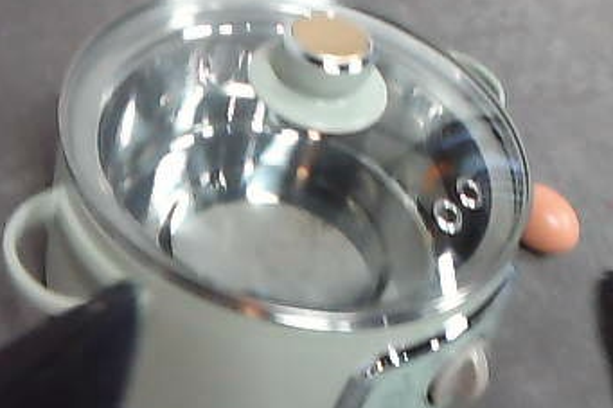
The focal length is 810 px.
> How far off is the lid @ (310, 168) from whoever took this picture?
532 mm
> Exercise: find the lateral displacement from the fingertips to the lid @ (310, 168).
Left 39 mm
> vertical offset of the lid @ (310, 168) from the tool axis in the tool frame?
Down 133 mm
